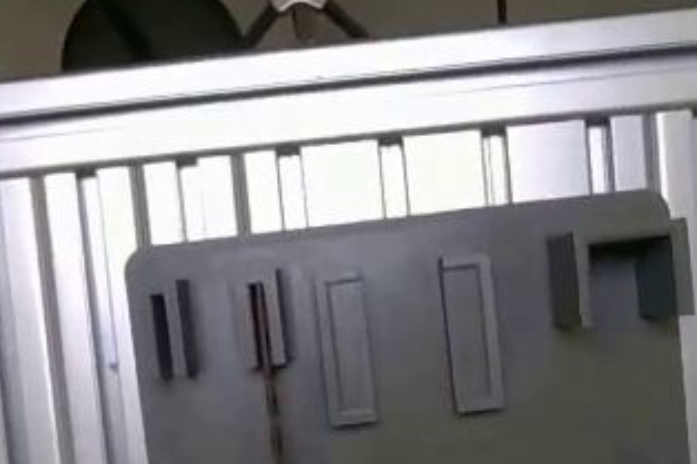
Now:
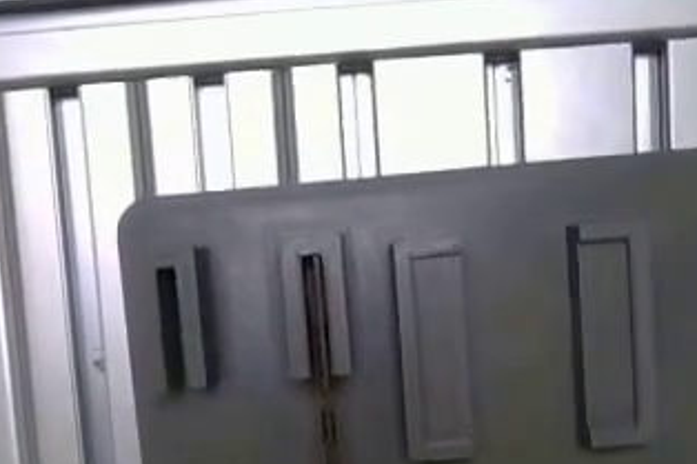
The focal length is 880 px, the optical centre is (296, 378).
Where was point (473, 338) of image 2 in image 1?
[374, 338]
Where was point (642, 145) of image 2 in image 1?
[492, 199]
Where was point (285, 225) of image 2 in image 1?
[240, 263]
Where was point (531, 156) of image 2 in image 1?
[412, 209]
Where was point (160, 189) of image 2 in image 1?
[154, 240]
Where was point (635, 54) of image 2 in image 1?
[484, 136]
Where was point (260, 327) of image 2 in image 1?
[225, 334]
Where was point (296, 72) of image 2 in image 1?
[247, 156]
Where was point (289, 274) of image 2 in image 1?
[241, 296]
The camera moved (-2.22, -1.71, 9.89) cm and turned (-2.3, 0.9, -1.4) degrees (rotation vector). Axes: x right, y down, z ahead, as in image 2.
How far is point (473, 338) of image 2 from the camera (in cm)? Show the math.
Same point in image 1: (374, 338)
Lens distortion: small
Without the rotation = (374, 338) rotated by (2.3, -0.9, 1.4) degrees = (362, 304)
Shift in x = 362 - 473 = -111 px
Pixels from centre = 362 - 296 = 66 px
Depth = (focal length × move right - pixels from centre × move ahead) / shift = (880 × (-2.22) - 66 × 9.89) / (-111) = (-1953.6 - 652.74) / (-111) = -2606.34 / (-111) = 23.5 cm
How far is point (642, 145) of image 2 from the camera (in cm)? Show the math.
Same point in image 1: (492, 199)
Lens distortion: small
Without the rotation = (492, 199) rotated by (2.3, -0.9, 1.4) degrees = (484, 167)
Shift in x = 484 - 642 = -158 px
Pixels from centre = 484 - 296 = 188 px
Depth = (focal length × move right - pixels from centre × move ahead) / shift = (880 × (-2.22) - 188 × 9.89) / (-158) = (-1953.6 - 1859.32) / (-158) = -3812.92 / (-158) = 24.1 cm
